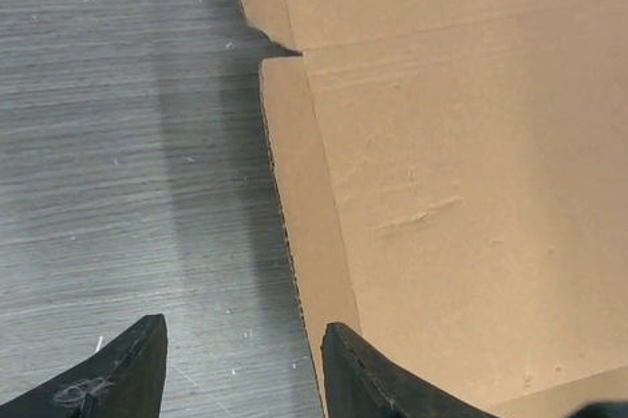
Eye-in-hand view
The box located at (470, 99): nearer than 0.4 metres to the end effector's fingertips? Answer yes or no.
Yes.
